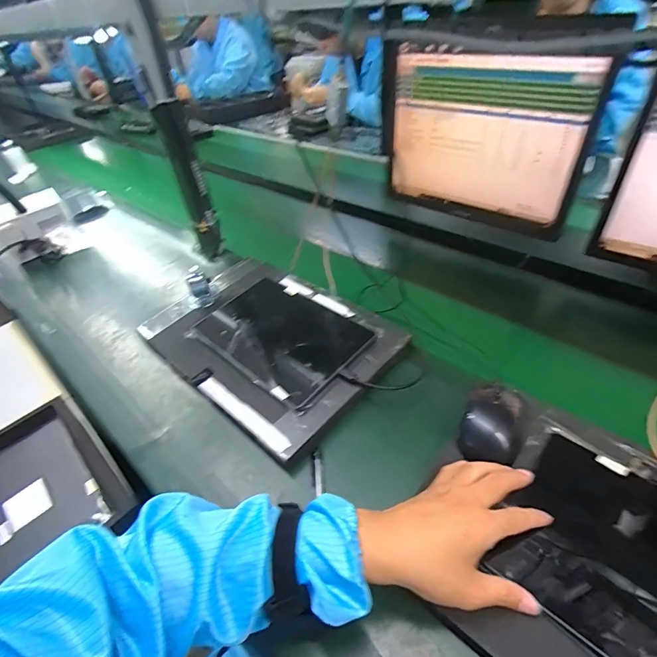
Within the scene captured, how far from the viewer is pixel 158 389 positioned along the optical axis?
57.7cm

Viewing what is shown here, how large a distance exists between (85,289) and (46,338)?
0.172 meters

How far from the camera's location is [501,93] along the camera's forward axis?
0.617m

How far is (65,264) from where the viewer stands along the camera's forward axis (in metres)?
0.881

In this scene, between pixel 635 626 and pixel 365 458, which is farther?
pixel 635 626

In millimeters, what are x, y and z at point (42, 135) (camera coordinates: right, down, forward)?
(-1069, -721, 1435)

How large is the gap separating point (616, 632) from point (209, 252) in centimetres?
102.3

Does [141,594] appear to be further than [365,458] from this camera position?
No

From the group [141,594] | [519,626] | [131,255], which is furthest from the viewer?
[131,255]

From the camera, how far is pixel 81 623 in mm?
249

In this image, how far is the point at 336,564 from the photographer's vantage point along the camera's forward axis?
28.8 centimetres

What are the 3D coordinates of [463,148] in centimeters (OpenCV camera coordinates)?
(24.3, -32.3, 69.1)

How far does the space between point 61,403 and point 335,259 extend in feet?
1.689

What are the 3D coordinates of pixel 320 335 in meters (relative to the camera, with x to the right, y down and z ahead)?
(-0.013, 0.011, 0.584)

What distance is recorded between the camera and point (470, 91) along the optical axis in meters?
0.645

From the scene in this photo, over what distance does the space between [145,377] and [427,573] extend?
0.478m

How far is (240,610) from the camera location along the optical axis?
0.940 ft

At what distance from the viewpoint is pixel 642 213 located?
1.849ft

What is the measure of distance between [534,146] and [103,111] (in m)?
2.039

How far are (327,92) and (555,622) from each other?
1.648 m

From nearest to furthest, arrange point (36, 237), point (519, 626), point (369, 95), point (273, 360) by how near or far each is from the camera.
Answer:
1. point (519, 626)
2. point (273, 360)
3. point (36, 237)
4. point (369, 95)

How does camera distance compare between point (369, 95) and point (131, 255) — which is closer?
point (131, 255)

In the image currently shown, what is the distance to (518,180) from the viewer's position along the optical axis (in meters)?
0.657
